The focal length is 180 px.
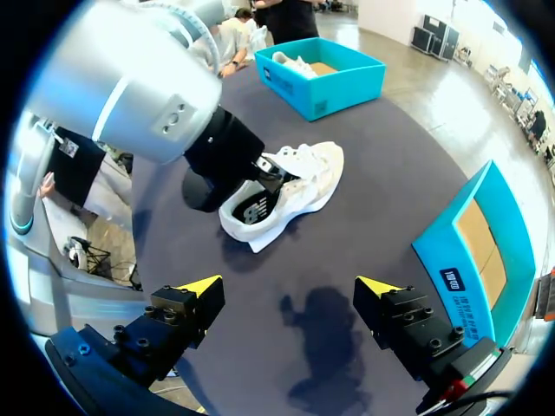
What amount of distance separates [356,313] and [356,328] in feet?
0.11

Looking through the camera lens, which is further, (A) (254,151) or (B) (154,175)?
(B) (154,175)

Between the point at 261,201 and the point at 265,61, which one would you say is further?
the point at 265,61

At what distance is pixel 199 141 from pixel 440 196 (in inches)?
19.96

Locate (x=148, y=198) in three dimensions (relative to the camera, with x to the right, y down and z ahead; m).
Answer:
(-0.453, -0.049, 0.458)

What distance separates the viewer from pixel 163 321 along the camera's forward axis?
0.05 meters

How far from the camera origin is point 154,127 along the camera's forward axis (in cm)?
8.7

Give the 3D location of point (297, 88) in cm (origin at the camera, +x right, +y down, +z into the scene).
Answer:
(2.1, -32.9, 40.3)

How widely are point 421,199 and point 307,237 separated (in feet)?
0.95

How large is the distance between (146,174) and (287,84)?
56.9 cm

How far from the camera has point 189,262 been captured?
36.8 cm

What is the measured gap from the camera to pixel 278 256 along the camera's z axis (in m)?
0.35

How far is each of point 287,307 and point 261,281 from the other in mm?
72

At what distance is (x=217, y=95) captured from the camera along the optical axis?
0.11 metres

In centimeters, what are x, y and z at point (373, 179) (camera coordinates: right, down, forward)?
(19.2, -7.7, 38.5)

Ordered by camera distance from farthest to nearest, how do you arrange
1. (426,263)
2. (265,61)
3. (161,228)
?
(265,61) → (161,228) → (426,263)

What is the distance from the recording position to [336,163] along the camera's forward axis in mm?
350

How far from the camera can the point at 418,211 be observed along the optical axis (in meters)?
0.34

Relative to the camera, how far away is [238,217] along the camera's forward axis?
326 mm

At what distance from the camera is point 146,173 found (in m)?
0.50

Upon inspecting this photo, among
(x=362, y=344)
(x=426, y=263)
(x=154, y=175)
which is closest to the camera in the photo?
(x=362, y=344)

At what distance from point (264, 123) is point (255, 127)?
0.03m

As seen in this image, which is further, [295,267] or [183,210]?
[183,210]
